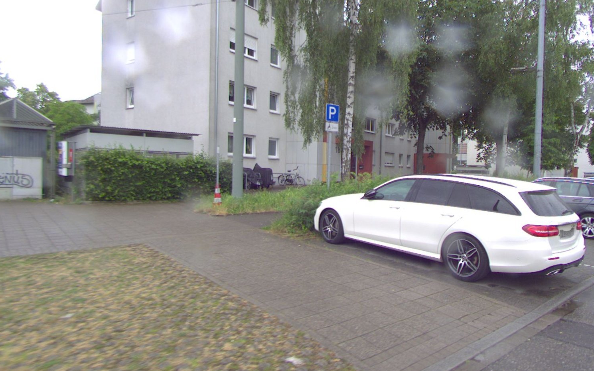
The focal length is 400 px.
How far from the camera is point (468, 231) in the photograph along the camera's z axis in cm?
554

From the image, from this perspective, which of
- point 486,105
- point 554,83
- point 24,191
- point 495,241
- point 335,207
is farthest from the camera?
point 486,105

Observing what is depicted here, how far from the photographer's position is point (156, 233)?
8.06 m

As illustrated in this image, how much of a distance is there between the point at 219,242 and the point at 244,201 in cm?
454

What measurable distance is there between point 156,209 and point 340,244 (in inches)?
245

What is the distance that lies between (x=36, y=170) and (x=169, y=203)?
193 inches

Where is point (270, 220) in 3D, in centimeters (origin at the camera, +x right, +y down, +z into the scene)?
(-59, 77, 908)

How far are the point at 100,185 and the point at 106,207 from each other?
1.31 metres

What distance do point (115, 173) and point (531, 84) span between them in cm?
2053

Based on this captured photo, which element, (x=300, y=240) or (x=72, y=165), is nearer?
(x=300, y=240)

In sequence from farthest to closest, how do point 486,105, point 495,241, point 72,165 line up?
point 486,105 > point 72,165 > point 495,241

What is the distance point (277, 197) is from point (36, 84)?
7669cm

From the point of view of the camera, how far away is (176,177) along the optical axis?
46.0ft

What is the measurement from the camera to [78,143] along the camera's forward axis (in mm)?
14645

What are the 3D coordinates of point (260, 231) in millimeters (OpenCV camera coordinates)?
(-782, 960, 8668)

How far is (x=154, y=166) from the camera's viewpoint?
1349 cm

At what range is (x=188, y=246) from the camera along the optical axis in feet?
22.9

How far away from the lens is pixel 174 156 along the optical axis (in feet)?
49.9

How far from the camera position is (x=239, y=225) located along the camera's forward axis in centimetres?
928

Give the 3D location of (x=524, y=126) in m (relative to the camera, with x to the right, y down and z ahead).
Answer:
(17.96, -4.50, 29.99)

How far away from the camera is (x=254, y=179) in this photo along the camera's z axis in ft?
65.7

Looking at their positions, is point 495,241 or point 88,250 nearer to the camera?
point 495,241
